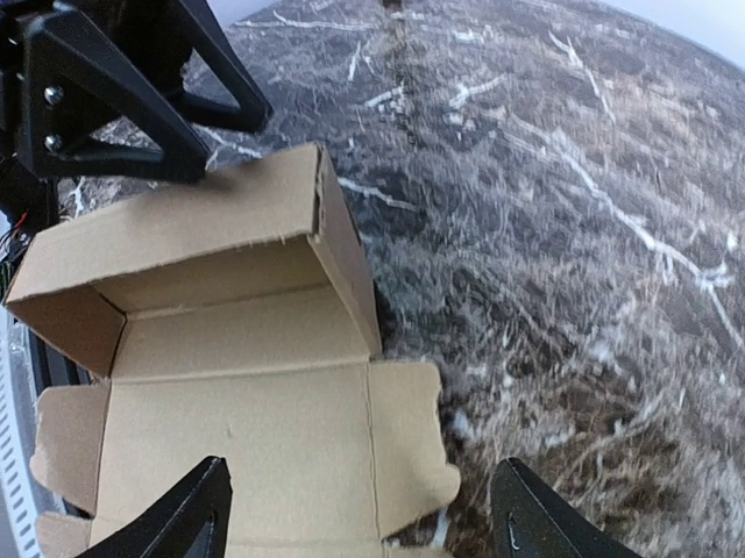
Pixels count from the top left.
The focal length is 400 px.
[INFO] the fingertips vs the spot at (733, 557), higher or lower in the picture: Higher
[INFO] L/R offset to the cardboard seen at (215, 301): Left 9 centimetres
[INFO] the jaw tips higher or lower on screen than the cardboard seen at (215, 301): Lower
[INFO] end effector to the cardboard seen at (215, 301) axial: 14 centimetres
